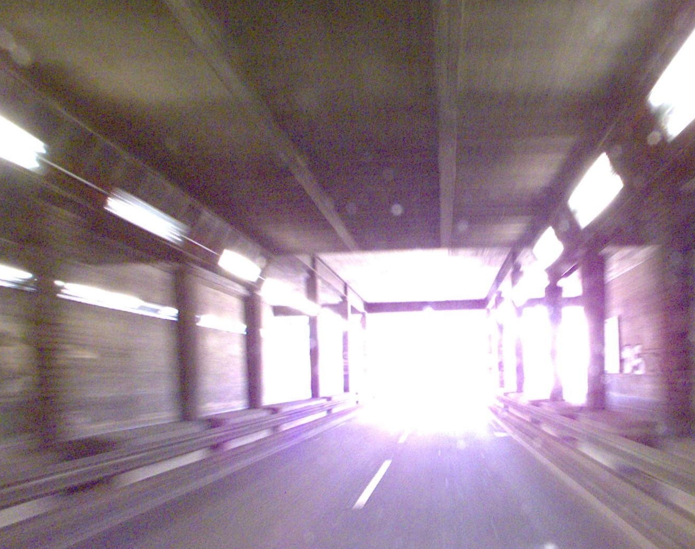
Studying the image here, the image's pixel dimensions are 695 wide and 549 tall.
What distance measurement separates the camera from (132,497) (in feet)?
22.1

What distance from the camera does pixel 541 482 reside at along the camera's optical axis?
652 cm

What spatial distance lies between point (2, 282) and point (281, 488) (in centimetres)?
1055

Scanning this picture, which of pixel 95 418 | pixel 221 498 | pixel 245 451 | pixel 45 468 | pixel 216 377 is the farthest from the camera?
pixel 216 377

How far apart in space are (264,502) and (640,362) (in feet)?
67.1

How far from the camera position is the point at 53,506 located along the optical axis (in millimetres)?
6104

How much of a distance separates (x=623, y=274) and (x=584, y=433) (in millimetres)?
18868

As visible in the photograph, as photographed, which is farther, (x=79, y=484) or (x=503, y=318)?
(x=503, y=318)

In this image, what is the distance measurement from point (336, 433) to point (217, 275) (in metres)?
5.62

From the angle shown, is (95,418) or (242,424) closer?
(242,424)

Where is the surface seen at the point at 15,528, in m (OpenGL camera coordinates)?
(-3.22, -2.50, -5.35)

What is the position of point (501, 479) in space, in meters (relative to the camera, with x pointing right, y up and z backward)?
(2.28, -2.95, -6.95)

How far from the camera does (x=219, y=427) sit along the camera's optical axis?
33.4ft

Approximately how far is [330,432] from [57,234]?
9646 mm

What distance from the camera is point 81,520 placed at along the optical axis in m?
5.81

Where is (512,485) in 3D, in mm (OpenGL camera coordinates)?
(2288, -2849, -6475)

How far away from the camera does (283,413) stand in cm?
1380

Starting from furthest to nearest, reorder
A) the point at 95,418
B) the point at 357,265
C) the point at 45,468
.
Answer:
the point at 357,265 → the point at 95,418 → the point at 45,468

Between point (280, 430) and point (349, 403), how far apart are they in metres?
9.47

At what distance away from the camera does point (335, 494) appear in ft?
21.5

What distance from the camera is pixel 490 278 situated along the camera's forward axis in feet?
82.7

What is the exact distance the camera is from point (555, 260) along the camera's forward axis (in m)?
11.0

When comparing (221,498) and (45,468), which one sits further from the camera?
(221,498)
